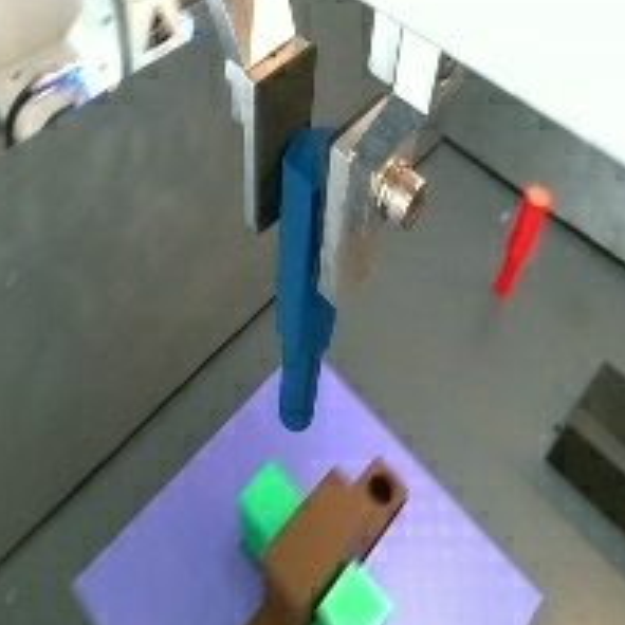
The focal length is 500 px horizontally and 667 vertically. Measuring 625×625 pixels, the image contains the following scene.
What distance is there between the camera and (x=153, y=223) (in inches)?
17.66

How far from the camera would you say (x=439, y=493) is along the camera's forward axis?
1.238ft

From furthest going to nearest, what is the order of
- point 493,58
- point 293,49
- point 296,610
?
point 296,610 > point 293,49 > point 493,58

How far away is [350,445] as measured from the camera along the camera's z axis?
39.2 cm

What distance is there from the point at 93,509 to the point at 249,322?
7.93 inches

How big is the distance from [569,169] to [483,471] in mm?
323

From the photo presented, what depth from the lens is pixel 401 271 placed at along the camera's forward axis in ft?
1.858

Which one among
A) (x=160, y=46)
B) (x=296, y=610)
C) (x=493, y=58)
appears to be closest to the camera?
(x=493, y=58)

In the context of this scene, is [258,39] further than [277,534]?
No

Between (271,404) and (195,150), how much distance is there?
20.1 centimetres

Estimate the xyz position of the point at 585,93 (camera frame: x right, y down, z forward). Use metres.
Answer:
(0.034, -0.021, 0.066)

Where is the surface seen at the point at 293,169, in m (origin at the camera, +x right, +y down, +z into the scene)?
(-0.006, -0.030, 0.142)

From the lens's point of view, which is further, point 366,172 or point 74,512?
point 74,512

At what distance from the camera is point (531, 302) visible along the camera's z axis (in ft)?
1.823

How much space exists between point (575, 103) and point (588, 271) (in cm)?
58.8

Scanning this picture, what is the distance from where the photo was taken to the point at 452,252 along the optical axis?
58.7cm

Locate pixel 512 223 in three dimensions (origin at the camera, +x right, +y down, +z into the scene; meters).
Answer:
(0.239, -0.080, 0.618)

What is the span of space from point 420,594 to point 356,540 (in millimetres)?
82

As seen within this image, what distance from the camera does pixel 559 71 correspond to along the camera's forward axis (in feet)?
0.218

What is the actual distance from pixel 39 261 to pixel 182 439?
167 mm

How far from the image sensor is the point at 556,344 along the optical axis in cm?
52.9

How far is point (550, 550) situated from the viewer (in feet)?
1.371

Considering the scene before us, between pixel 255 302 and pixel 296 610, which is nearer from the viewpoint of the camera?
pixel 296 610
